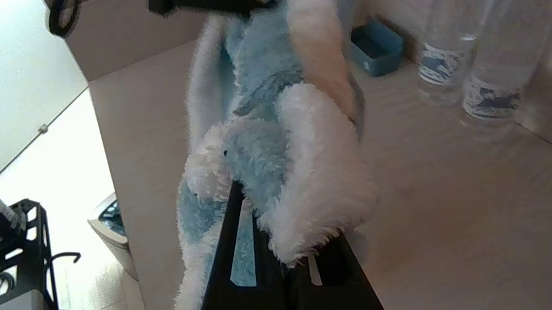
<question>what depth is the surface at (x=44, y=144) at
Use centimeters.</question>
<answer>212.9 cm</answer>
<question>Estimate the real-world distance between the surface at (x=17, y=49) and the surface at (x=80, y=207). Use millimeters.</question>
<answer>888 mm</answer>
